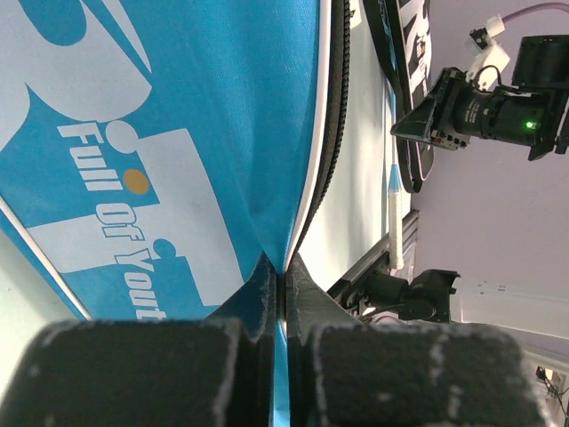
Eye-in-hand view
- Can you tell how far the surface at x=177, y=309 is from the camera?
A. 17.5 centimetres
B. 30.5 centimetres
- A.
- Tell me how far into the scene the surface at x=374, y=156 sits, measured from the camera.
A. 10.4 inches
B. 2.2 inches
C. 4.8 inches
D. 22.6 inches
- D.
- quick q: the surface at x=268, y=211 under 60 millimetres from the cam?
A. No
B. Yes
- A.
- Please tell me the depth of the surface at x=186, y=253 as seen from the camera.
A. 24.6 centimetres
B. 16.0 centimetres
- B.
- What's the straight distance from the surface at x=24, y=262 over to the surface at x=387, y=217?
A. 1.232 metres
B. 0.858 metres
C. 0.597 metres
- C.
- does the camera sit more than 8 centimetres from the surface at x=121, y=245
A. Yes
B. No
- A.
